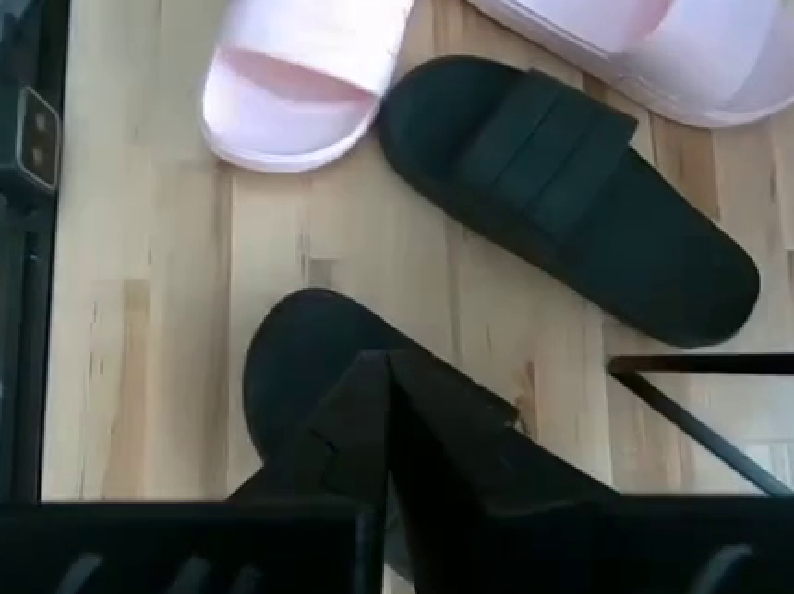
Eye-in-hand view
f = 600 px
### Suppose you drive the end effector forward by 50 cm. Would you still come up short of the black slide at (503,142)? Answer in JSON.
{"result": false}

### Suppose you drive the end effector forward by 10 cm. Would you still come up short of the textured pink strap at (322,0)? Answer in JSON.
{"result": true}

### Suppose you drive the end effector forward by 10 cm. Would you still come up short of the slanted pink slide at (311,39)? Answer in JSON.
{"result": true}

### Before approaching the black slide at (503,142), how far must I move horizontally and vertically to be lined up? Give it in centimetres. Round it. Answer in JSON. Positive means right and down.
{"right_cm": 8, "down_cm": -1}

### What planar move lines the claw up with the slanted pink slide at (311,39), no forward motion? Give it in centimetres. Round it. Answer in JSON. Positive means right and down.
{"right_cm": -2, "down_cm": -6}

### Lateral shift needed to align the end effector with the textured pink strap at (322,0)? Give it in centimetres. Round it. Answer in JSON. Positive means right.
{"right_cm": -2}

